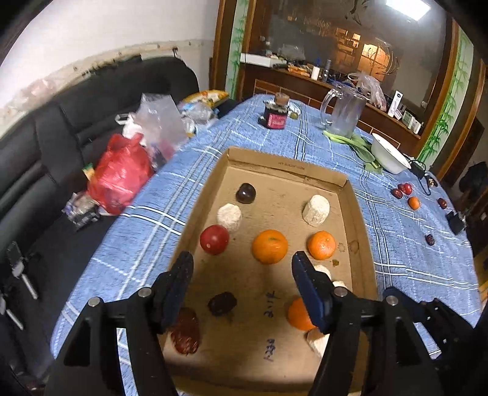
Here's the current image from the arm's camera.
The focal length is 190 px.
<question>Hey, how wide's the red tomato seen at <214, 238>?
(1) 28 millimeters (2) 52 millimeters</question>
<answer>1</answer>
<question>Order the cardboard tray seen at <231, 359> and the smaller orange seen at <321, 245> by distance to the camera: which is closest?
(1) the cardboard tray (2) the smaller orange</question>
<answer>1</answer>
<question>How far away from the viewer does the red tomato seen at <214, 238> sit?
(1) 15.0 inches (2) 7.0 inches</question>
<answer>2</answer>
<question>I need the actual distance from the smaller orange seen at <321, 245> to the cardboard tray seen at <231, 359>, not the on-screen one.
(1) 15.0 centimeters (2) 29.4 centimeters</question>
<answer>1</answer>
